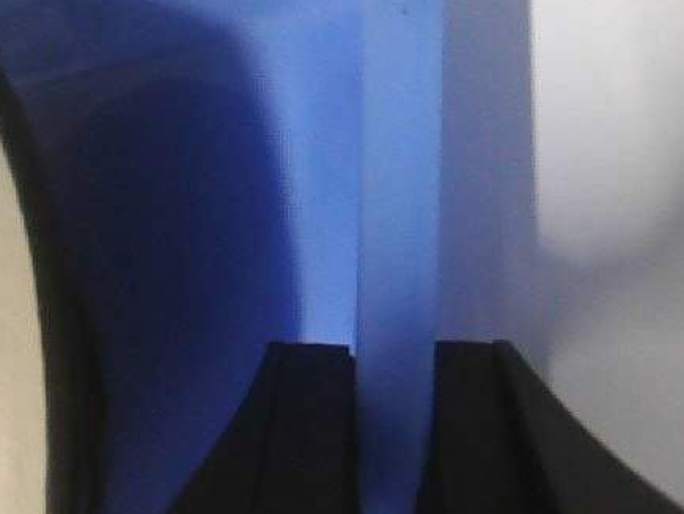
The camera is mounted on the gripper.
3D distance between the spot at pixel (315, 461) and the spot at pixel (285, 217): 0.091 meters
estimated depth of the spot at pixel (220, 400): 0.175 meters
closest between the spot at pixel (596, 49) and the spot at pixel (315, 461): the spot at pixel (315, 461)
distance the spot at pixel (557, 506) to the spot at pixel (220, 400): 0.113 meters
distance from camera to the spot at pixel (99, 360): 0.194 meters
which farther the spot at pixel (557, 506) vs the spot at pixel (285, 217): the spot at pixel (285, 217)
